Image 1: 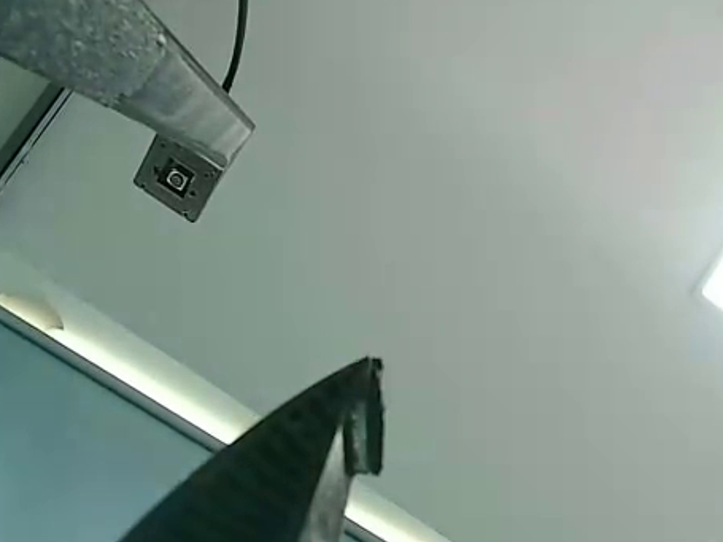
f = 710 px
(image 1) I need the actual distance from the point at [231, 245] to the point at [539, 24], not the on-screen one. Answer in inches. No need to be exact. roughly 19 inches
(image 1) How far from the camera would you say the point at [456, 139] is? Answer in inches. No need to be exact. I'd say 35 inches.
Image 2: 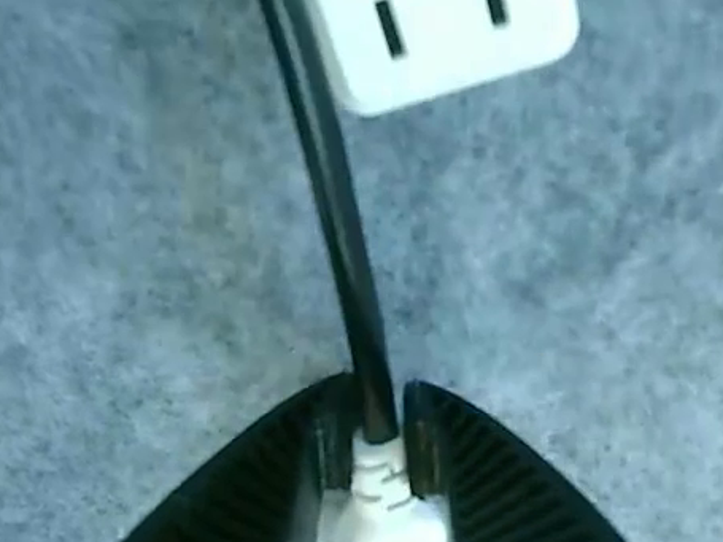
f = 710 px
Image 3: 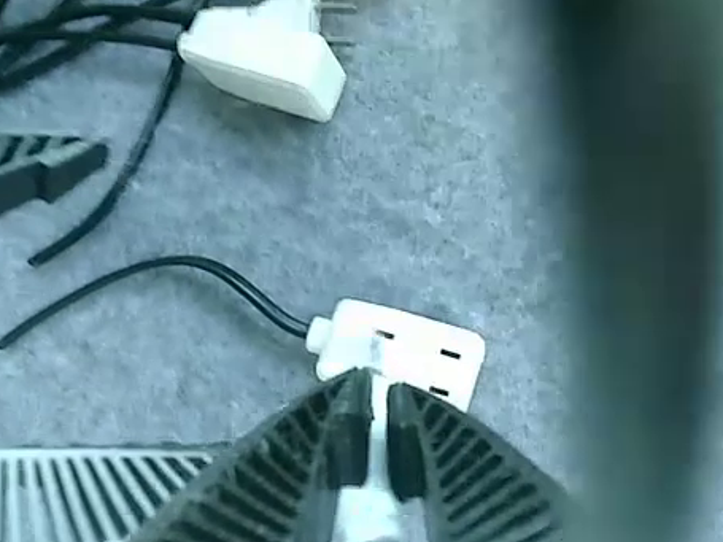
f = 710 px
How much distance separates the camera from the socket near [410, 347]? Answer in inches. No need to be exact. 9 inches or so.
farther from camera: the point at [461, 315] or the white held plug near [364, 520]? The point at [461, 315] is the more distant one.
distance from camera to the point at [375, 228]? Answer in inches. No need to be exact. Roughly 10 inches.
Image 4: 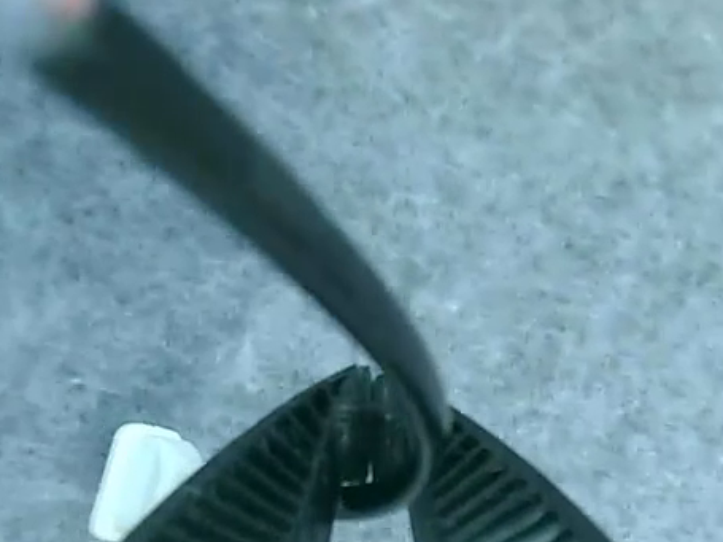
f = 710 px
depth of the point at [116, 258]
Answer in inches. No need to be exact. Approximately 6 inches.
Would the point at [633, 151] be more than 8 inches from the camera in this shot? No.
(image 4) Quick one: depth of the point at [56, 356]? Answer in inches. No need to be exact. It's about 6 inches away.
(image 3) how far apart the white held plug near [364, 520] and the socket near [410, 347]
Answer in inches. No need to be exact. They're about 4 inches apart.
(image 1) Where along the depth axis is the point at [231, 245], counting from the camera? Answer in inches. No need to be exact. It's 36 inches away.
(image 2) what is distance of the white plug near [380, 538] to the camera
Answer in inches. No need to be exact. Approximately 5 inches.
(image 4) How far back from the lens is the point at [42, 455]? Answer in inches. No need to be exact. Its depth is about 7 inches.
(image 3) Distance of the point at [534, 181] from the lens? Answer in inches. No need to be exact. I'd estimate 9 inches.
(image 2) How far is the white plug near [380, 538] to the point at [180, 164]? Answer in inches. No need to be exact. Estimated: 3 inches.
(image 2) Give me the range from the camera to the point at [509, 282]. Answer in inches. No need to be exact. About 4 inches from the camera.
